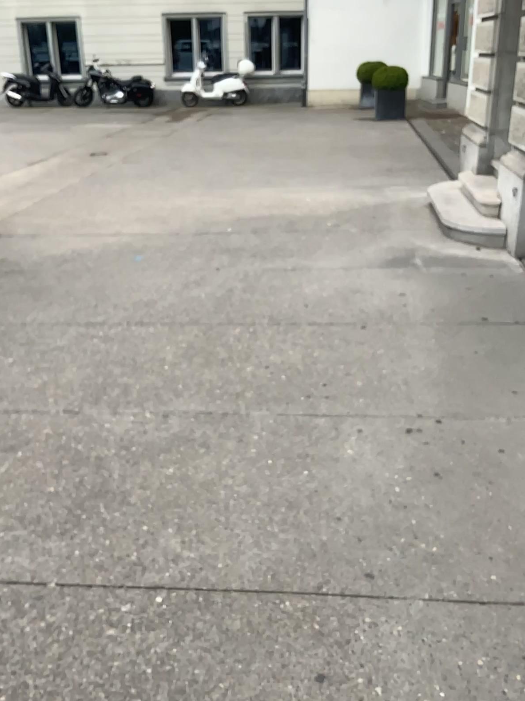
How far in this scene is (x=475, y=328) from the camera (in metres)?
4.11

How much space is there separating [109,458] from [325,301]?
2105mm

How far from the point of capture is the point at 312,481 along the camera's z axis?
8.96 ft

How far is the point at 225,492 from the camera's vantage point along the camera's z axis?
2.69 m

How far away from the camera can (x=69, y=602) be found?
2.18 metres

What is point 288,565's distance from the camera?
7.52ft

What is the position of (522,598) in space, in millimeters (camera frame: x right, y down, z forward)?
(761, 727, 2116)

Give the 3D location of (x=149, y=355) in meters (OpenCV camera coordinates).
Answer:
(-0.62, 0.03, 3.96)

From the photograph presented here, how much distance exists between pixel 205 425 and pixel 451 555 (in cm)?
127

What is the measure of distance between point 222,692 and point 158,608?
1.22 ft

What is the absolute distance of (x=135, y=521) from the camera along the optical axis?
254cm

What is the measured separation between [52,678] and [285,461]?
4.03 ft

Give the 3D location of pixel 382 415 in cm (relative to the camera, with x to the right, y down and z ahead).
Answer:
(54, 29, 321)

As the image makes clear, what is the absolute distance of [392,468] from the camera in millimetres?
2794

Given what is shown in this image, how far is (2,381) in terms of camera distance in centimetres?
372

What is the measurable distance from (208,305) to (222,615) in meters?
2.78

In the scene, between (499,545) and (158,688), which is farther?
(499,545)

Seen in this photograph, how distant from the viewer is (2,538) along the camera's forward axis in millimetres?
2499

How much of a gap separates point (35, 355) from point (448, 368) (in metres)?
2.25
